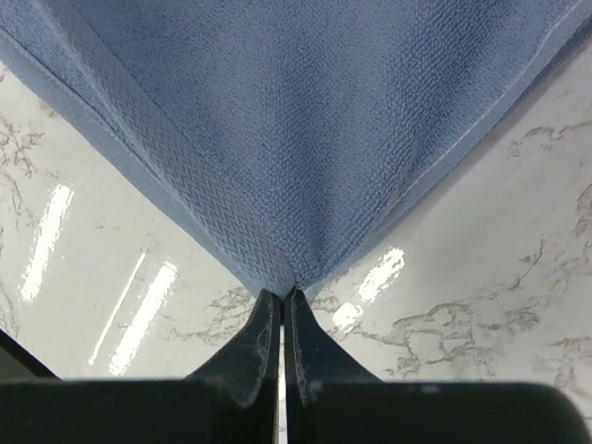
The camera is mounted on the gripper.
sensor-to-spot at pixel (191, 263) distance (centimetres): 23
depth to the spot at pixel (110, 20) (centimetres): 18
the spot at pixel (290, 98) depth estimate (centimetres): 16
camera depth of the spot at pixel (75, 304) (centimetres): 26
